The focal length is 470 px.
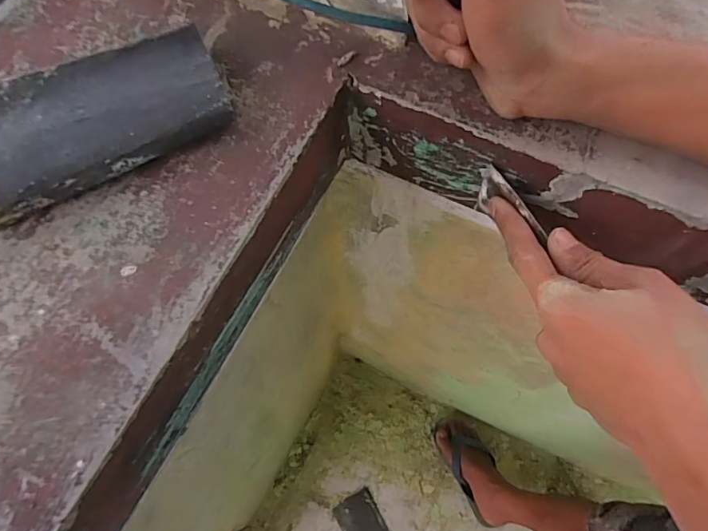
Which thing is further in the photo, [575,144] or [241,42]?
[241,42]

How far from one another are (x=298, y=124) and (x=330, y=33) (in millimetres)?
74

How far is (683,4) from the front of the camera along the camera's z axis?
32.5 cm

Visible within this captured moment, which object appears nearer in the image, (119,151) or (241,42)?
(119,151)

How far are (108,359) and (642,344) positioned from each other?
9.92 inches

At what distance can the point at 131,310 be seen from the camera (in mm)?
236

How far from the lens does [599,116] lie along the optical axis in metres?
0.256

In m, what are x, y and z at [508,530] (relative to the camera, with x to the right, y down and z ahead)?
(0.337, 0.578, 0.982)

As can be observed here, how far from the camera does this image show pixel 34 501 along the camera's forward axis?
201mm

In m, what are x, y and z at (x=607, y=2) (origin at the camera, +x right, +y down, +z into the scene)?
(0.176, -0.182, 0.325)

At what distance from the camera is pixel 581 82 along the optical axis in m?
0.241

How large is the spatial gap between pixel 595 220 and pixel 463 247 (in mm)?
197

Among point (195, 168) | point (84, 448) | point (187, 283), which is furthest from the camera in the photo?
point (195, 168)

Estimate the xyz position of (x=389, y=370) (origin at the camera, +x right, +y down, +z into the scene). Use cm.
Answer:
(8.6, 25.0, 110.4)

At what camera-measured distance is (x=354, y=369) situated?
1.145 metres

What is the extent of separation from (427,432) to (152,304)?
95.9 centimetres

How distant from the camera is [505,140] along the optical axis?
27.8cm

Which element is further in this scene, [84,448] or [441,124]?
[441,124]

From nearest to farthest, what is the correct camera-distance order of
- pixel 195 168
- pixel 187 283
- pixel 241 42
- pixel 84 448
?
1. pixel 84 448
2. pixel 187 283
3. pixel 195 168
4. pixel 241 42

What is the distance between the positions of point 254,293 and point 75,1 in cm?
21.9

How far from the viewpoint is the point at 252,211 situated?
0.848 feet

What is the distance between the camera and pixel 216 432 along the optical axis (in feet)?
1.627

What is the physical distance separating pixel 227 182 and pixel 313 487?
94.0cm
